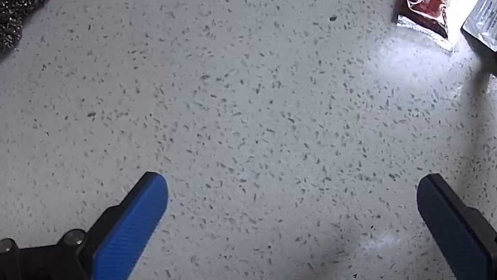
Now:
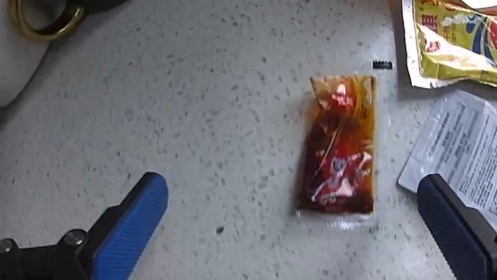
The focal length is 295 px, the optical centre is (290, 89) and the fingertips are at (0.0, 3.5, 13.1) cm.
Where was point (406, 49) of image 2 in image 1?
out of view
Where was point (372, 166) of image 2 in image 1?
[447, 8]
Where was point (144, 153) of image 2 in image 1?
out of view
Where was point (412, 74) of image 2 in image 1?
out of view
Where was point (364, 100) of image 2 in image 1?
out of view
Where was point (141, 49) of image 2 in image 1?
out of view
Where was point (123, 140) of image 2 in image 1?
out of view
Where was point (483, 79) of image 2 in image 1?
out of view
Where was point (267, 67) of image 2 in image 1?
out of view
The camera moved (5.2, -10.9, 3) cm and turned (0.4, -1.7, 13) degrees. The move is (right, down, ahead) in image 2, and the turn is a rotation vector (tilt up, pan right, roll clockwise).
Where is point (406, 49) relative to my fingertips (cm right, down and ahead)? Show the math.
Same point in image 1: out of view, so can't triangulate
Depth by eye ≈ 14.7 cm
Right of the camera ≈ 6.1 cm
Down from the camera ≈ -2.1 cm
Offset = (right, down, depth) - fingertips = (6.1, -2.1, 14.7) - (0.0, 3.5, 13.1) = (6.1, -5.6, 1.6) cm
Is that point where the fingertips would close? no
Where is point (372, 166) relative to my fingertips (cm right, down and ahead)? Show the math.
Same point in image 1: (447, 8)
Lens distortion: too large to triangulate
Depth by eye ≈ 13.1 cm
Right of the camera ≈ 3.8 cm
Down from the camera ≈ 3.6 cm
Offset = (right, down, depth) - fingertips = (3.8, 3.6, 13.1) - (0.0, 3.5, 13.1) = (3.8, 0.1, 0.0) cm
Is that point where the fingertips would close? maybe
